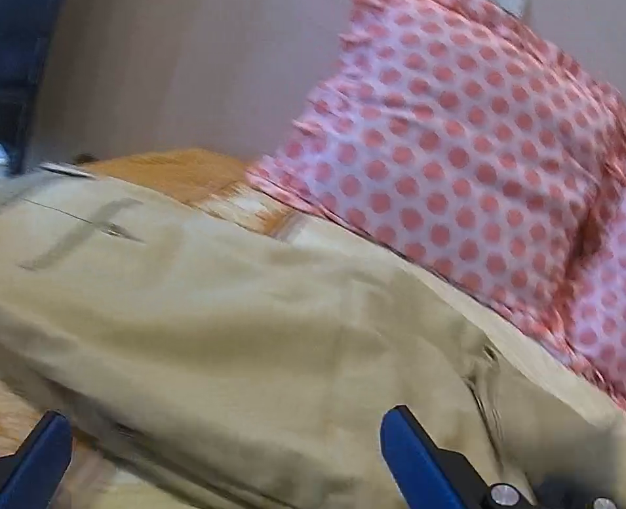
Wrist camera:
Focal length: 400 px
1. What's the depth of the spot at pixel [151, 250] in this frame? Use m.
It's about 0.219m away.
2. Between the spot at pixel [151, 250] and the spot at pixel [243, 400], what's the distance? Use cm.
Somewhere around 11.3cm.
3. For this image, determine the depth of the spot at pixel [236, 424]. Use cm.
I'd estimate 13.5cm.
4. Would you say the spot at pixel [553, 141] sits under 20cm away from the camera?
No
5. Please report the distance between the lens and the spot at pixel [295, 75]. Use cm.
About 63.6cm.
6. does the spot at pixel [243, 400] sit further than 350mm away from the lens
No
